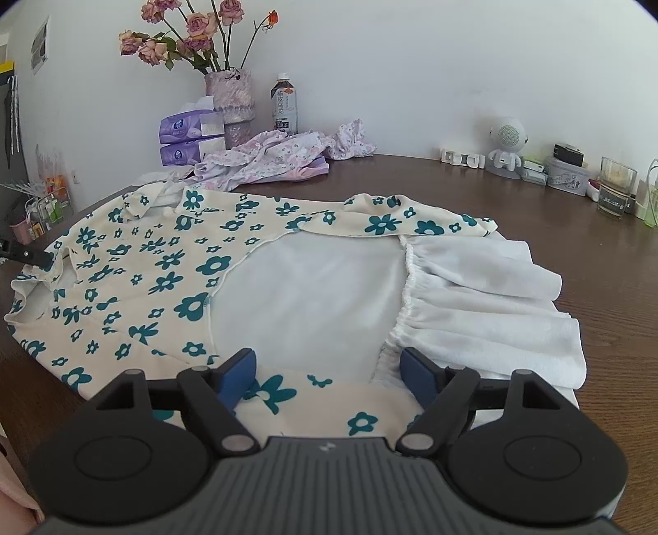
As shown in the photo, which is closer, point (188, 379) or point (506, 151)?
point (188, 379)

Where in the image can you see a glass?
(615, 185)

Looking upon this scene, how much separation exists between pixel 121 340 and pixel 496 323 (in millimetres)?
245

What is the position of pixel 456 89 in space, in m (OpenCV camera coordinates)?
(0.292, -0.432, 0.556)

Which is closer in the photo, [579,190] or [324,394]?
[324,394]

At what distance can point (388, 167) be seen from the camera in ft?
1.85

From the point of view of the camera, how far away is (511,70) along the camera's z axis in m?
0.48

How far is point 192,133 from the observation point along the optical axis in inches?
23.03

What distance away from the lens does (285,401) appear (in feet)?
0.47

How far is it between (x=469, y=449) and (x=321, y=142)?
2.070 ft

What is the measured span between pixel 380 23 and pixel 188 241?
65.6 cm

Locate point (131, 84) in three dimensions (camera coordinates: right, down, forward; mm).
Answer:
(-750, -741, 815)

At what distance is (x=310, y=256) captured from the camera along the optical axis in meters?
0.27

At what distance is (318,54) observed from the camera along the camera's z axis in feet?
2.00

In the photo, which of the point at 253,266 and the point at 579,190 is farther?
the point at 579,190

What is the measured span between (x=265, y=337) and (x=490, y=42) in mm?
747

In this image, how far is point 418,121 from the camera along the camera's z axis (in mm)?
630

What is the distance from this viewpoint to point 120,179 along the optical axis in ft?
3.55
